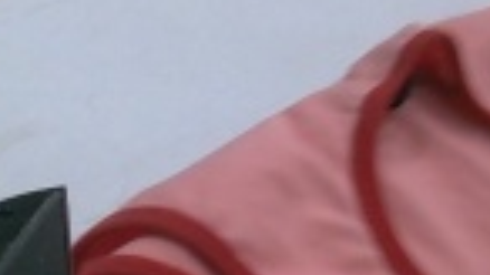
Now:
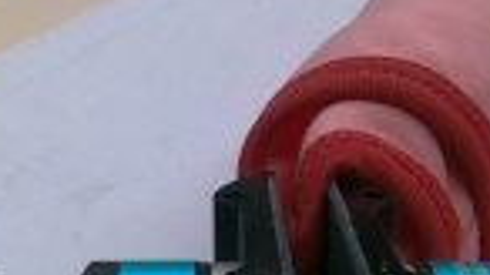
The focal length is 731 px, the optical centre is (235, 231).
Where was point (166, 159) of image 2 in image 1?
[87, 115]
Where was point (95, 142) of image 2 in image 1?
[26, 93]
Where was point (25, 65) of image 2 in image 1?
out of view
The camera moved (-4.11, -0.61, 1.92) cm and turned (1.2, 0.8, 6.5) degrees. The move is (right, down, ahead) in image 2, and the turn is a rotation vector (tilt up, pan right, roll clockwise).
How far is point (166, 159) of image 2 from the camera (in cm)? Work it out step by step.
Match in image 1: (87, 115)
Lens distortion: small
Without the rotation = (87, 115) rotated by (-1.2, -0.8, -6.5) degrees = (65, 148)
Shift in x = 65 - 166 = -101 px
Pixels from centre = 65 - 235 = -170 px
Depth = (focal length · move right - pixels from centre · move ahead) / shift = (731 · (-4.11) - (-170) · 1.92) / (-101) = (-3004.41 - (-326.4)) / (-101) = -2678.01 / (-101) = 26.5 cm
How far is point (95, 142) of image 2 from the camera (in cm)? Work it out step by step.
Match in image 1: (26, 93)
Lens distortion: small
Without the rotation = (26, 93) rotated by (-1.2, -0.8, -6.5) degrees = (2, 133)
Shift in x = 2 - 95 = -93 px
Pixels from centre = 2 - 235 = -233 px
Depth = (focal length · move right - pixels from centre · move ahead) / shift = (731 · (-4.11) - (-233) · 1.92) / (-93) = (-3004.41 - (-447.36)) / (-93) = -2557.05 / (-93) = 27.5 cm
